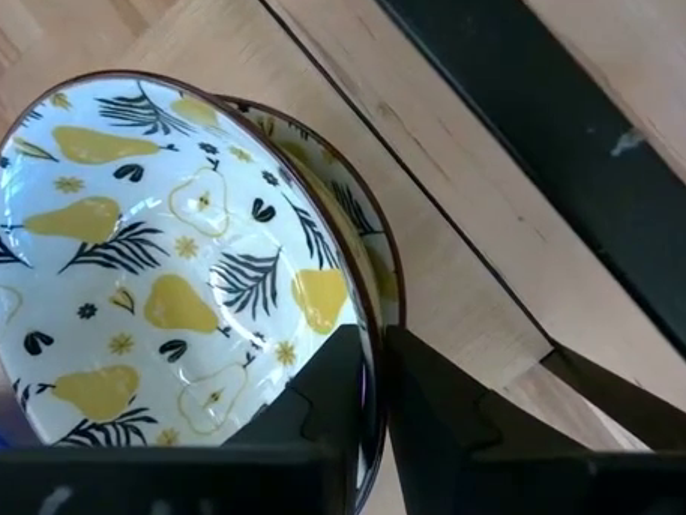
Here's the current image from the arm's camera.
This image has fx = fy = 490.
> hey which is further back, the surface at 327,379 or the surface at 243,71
the surface at 243,71
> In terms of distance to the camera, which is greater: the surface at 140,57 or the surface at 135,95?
the surface at 140,57
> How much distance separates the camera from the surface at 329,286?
approximately 12.4 cm
